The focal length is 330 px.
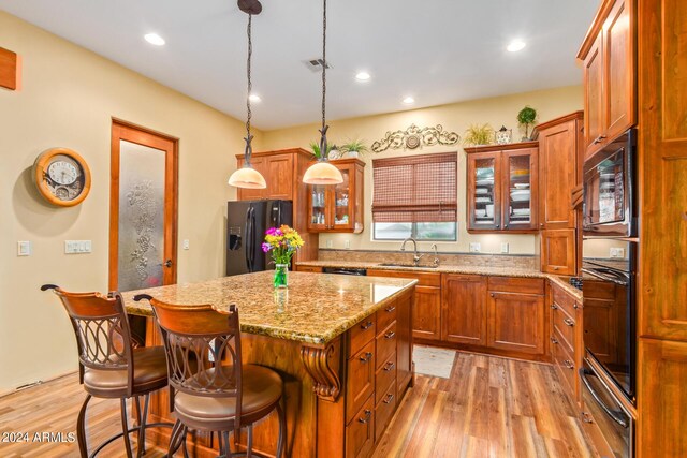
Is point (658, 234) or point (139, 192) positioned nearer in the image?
point (658, 234)

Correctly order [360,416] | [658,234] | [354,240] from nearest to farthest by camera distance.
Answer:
[658,234], [360,416], [354,240]

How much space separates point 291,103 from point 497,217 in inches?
120

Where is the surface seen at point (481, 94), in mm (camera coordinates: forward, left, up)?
(4148, -1735, 1687)

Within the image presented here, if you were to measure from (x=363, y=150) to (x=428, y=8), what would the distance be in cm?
245

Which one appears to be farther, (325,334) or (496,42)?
(496,42)

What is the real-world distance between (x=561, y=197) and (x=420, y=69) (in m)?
1.96

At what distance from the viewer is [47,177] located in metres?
2.89

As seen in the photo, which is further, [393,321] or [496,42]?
[496,42]

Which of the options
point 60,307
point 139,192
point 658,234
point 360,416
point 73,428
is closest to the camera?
point 658,234

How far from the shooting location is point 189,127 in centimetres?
432

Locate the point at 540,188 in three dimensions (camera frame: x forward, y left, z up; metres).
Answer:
(3.57, -2.13, 0.44)

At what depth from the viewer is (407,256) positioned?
4.62m

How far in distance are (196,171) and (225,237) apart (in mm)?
1060

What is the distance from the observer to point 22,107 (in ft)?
9.13

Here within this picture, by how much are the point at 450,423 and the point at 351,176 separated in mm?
3239

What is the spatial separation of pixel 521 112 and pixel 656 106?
3028 mm

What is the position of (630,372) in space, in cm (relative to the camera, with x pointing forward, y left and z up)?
(136, -118, -59)

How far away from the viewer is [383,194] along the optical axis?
4.83 metres

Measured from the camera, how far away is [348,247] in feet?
16.5

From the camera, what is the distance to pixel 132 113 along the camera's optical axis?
362 centimetres

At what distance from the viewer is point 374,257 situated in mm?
4836

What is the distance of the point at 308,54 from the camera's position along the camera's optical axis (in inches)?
129
